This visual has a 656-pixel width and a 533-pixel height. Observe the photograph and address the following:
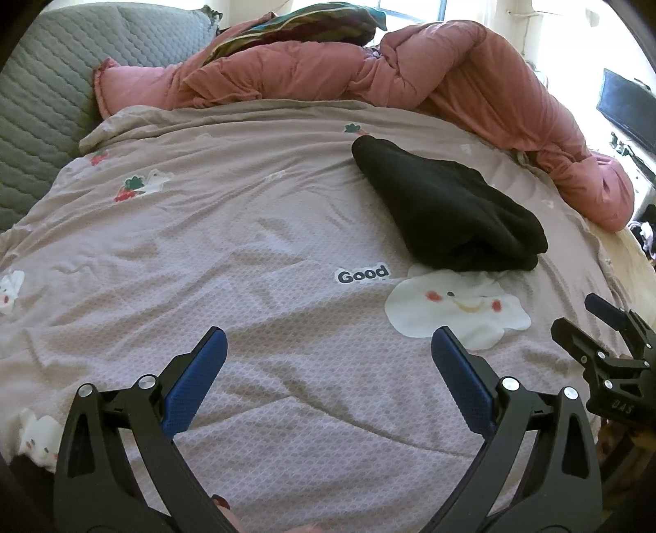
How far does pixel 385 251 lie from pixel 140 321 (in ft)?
0.734

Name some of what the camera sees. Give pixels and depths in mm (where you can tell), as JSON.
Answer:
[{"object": "mauve printed bedspread", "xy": [254, 254], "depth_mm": 221}, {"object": "rumpled pink duvet", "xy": [451, 78], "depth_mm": 512}, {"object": "striped cloth", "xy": [295, 29]}, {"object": "grey quilted cover", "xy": [44, 107]}, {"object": "dark screen", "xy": [627, 107]}, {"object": "black garment", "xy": [446, 209], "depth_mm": 198}]

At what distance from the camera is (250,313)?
174 millimetres

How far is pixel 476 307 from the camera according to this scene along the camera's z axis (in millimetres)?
193

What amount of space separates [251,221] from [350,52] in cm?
55.6

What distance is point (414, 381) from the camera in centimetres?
14.8

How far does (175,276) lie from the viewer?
19.0cm

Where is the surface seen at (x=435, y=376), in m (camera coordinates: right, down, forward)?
(0.075, 0.080, 0.151)

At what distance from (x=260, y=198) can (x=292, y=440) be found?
0.866 feet

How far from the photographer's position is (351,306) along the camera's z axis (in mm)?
181

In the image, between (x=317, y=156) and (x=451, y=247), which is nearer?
(x=451, y=247)

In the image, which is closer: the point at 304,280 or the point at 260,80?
the point at 304,280

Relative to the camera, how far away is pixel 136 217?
0.245 meters

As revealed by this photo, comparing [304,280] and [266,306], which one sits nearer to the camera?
[266,306]

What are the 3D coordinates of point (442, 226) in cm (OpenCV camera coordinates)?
(9.8, -2.9, 20.0)

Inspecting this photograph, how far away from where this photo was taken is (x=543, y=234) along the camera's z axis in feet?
0.684

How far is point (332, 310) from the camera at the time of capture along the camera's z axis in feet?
0.577

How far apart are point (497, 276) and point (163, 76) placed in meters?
0.919
